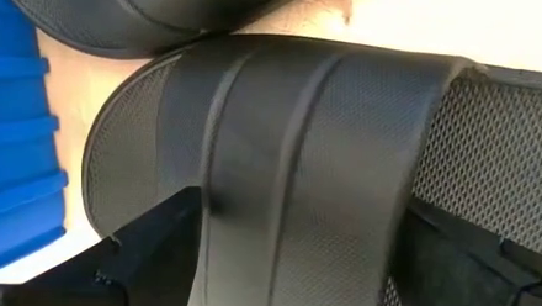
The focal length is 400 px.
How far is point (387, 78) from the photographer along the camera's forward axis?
8.1 centimetres

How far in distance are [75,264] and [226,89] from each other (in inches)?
2.00

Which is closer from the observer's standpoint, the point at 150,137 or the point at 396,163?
the point at 396,163

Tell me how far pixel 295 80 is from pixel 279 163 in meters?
0.018

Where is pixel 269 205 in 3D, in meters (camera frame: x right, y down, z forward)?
(-0.001, 0.012, 0.090)

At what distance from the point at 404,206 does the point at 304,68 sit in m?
0.035

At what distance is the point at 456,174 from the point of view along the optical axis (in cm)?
11.6

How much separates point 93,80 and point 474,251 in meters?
0.183

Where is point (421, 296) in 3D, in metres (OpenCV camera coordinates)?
(0.028, 0.027, 0.078)

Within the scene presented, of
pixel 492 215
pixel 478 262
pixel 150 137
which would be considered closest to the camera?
pixel 478 262

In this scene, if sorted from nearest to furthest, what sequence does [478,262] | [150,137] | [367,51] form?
1. [478,262]
2. [367,51]
3. [150,137]

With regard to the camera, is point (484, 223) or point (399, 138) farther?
point (484, 223)

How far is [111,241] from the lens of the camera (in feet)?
0.234

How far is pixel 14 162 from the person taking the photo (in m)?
0.188

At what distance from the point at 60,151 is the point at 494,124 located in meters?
0.200

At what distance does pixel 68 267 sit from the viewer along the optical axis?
0.201ft

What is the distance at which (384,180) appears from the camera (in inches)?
3.12

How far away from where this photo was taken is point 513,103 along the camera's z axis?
0.108m

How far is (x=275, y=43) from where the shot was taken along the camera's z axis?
10.2cm

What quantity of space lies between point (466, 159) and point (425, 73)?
4.5 centimetres

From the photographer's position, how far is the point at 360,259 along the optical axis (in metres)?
0.085

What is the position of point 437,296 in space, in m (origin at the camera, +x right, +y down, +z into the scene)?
(0.029, 0.025, 0.073)

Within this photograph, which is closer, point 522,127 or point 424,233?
point 424,233
